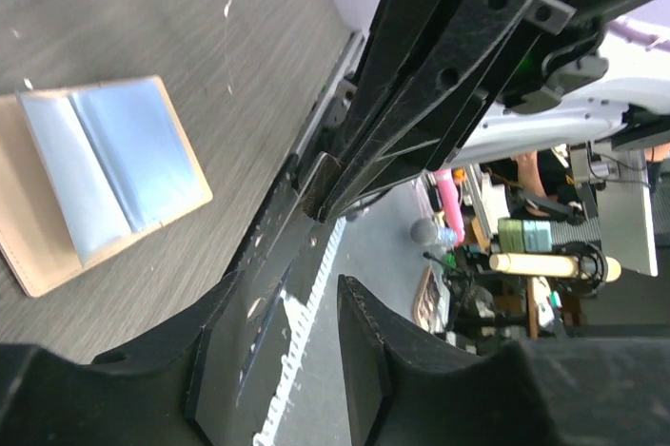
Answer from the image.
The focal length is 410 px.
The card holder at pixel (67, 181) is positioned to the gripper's left.
